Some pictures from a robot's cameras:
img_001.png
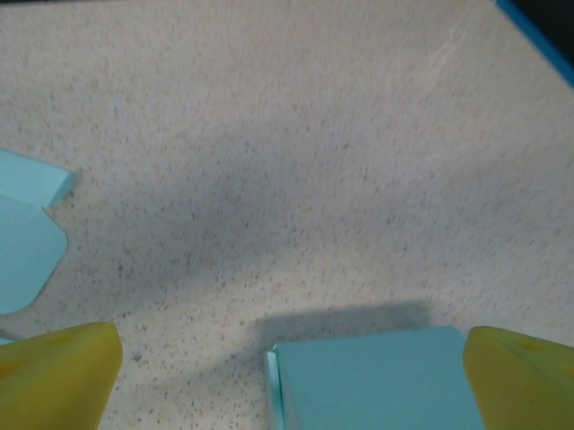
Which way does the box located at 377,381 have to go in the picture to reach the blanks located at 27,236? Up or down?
up

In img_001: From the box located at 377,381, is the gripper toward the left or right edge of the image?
left

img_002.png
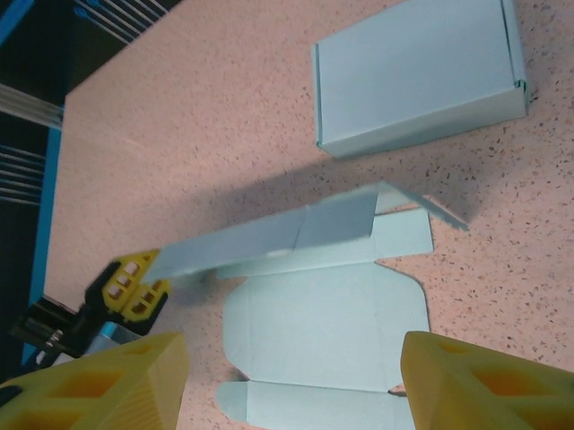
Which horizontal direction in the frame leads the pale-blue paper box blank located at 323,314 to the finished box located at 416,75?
right

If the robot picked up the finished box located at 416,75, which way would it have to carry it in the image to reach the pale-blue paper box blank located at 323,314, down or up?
down

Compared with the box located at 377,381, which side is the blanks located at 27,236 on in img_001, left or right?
left

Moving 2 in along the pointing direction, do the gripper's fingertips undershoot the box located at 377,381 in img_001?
yes

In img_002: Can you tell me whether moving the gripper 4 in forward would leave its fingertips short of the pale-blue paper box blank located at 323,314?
yes

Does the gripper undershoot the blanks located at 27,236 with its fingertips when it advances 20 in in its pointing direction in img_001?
no

